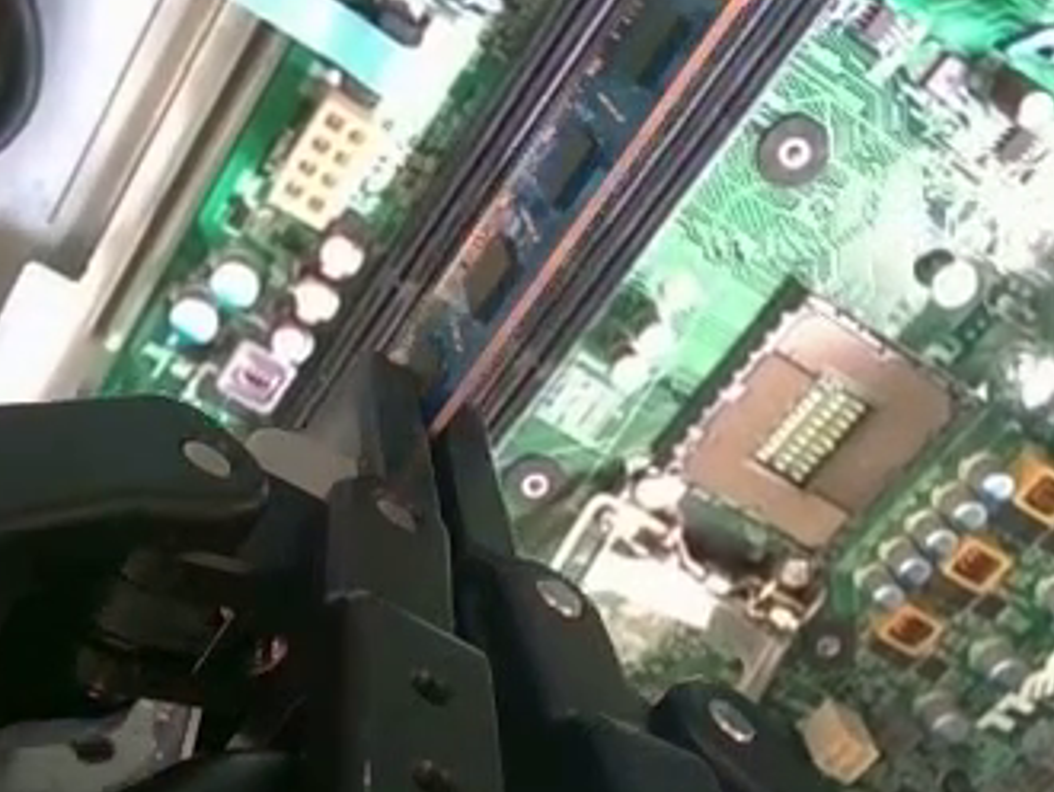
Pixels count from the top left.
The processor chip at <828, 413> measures 4.0 cm across.
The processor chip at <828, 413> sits 23.2 cm from the camera.
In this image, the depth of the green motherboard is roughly 23.4 cm.
